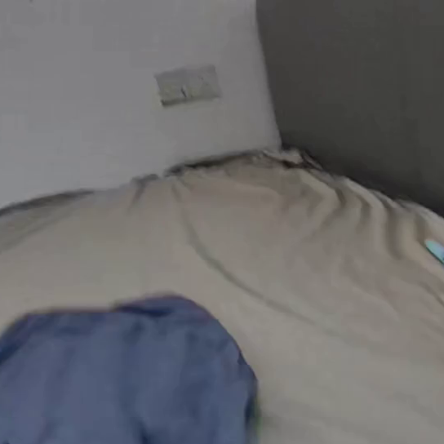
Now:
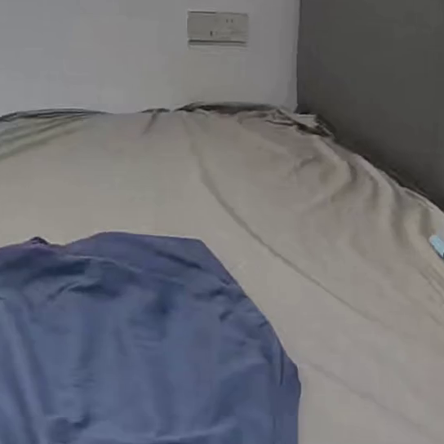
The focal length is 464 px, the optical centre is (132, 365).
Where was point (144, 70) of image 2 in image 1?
[129, 140]
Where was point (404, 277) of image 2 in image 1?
[401, 293]
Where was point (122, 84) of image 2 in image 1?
[110, 157]
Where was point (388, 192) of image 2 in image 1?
[379, 209]
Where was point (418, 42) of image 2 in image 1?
[375, 50]
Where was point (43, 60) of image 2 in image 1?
[30, 147]
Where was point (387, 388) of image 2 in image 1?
[389, 414]
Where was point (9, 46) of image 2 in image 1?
out of view
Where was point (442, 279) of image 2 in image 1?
out of view
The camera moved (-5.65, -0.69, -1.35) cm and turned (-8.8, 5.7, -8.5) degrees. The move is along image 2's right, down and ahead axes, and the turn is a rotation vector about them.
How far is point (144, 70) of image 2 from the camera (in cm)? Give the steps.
Same point in image 1: (129, 140)
Lens distortion: too large to triangulate
Depth ≈ 121.7 cm
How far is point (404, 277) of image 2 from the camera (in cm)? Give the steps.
Same point in image 1: (401, 293)
Lens distortion: too large to triangulate
Depth ≈ 50.1 cm
